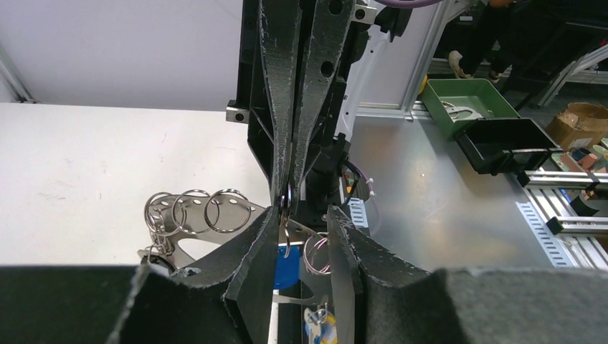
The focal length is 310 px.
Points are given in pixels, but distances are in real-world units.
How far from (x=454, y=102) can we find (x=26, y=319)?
0.99 meters

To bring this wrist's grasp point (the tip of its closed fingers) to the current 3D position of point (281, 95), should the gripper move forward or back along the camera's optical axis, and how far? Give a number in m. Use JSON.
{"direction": "forward", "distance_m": 0.019}

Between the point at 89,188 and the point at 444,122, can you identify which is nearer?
the point at 89,188

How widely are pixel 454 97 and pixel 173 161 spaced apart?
2.558ft

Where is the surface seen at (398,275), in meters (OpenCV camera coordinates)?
(0.020, 0.023, 0.070)

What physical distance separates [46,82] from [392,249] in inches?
35.26

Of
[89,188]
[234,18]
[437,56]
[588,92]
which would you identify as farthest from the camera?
[588,92]

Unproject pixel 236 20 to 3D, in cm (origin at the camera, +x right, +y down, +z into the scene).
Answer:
(-15.5, -33.4, 66.8)

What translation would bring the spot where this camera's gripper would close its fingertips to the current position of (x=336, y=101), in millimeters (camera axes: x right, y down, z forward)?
(21, -69, 67)

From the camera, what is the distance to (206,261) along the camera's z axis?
0.270 feet

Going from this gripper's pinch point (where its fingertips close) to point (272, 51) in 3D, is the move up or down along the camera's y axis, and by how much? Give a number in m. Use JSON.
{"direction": "up", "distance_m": 0.086}

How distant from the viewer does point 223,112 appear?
2.572 feet

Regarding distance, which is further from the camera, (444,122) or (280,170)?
(444,122)

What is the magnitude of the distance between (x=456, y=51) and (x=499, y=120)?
178.4 centimetres

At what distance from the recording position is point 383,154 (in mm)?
737

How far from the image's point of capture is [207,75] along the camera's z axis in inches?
29.96

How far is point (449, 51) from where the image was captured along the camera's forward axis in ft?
7.51

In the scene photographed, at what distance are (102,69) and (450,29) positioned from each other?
2.23m

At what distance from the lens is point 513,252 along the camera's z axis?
584 mm

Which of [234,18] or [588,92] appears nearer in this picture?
[234,18]

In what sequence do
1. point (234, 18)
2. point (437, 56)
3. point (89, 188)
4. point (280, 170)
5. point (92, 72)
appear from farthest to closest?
point (437, 56) > point (92, 72) > point (234, 18) > point (89, 188) > point (280, 170)

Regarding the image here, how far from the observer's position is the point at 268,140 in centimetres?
20.4

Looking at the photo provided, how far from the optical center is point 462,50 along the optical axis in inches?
88.03

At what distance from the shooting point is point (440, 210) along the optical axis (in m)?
0.64

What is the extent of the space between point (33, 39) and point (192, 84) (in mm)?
339

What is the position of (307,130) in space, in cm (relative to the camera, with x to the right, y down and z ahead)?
(0.0, -2.4, 16.7)

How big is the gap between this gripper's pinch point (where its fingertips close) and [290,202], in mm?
14
